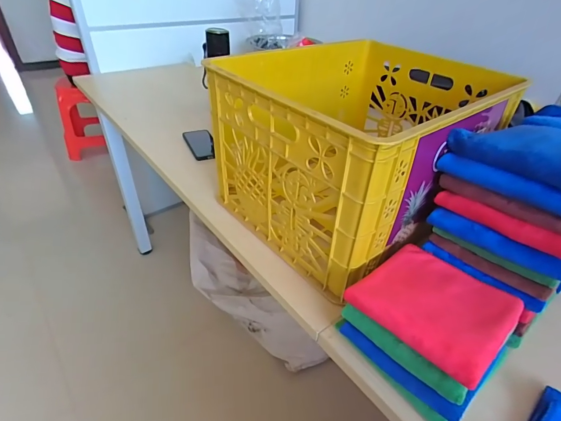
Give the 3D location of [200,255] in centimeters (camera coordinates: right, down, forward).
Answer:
(-32.9, 18.3, 140.1)

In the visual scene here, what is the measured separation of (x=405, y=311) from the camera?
1.335ft

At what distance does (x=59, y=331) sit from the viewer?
1.663 meters

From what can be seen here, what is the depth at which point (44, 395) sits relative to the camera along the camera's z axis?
1711mm

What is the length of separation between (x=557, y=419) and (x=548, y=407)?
0.048ft

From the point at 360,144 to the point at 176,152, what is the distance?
3.815ft

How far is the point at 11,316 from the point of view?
71.76 inches

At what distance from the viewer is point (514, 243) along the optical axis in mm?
424

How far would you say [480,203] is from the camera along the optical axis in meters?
0.452

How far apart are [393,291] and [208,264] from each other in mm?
1046

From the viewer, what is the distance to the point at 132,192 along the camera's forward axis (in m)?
1.593

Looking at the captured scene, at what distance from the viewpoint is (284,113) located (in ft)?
1.536

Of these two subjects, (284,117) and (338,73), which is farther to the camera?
(338,73)

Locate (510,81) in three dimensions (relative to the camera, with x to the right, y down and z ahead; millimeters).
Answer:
(447, -252, 645)

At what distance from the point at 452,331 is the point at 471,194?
0.193 meters

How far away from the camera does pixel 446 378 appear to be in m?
0.365

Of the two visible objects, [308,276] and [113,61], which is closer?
[308,276]

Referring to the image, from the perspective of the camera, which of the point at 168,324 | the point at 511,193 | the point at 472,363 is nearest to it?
the point at 472,363

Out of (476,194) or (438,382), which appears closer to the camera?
(438,382)

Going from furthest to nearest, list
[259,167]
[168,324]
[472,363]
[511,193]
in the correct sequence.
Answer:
1. [168,324]
2. [259,167]
3. [511,193]
4. [472,363]

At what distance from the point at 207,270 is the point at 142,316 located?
0.622 m

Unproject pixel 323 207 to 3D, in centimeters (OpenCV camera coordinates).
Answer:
(6.2, -0.4, 47.7)

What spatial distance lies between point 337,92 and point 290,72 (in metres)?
0.184
